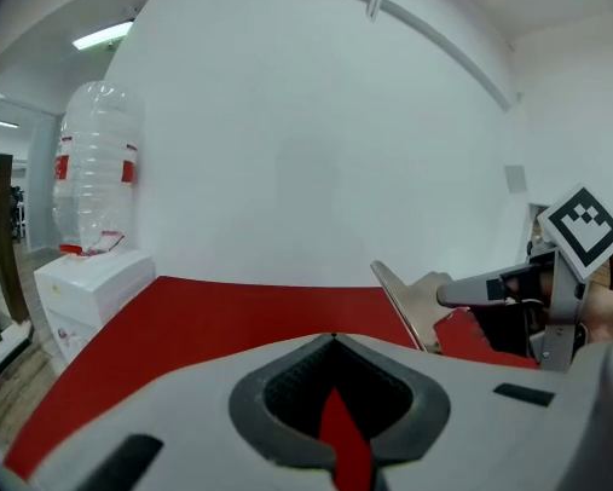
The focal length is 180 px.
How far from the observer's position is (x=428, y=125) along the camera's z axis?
64.2 cm

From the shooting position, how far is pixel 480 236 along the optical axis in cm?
87.4

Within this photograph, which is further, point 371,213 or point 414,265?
point 414,265

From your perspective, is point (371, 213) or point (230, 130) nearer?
point (230, 130)

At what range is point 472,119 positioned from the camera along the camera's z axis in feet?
2.223

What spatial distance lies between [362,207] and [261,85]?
57.0 cm

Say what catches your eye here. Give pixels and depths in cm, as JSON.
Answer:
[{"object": "clip", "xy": [411, 300], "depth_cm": 19.2}]

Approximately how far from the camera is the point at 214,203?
1.866 feet

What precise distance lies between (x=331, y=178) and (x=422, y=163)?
44.9 centimetres

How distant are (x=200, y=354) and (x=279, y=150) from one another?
0.602 m

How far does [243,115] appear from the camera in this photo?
519 millimetres

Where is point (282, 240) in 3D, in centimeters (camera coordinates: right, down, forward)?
(-8.5, -1.9, 63.9)

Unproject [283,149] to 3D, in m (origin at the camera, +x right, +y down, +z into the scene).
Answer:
(-0.082, -0.319, 0.571)

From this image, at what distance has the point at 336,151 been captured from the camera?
604mm

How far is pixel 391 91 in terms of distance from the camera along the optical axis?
0.578 meters

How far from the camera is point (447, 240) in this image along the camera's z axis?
0.807 m

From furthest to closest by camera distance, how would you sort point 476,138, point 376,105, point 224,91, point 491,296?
point 476,138 → point 376,105 → point 224,91 → point 491,296

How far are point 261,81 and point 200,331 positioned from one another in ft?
2.514
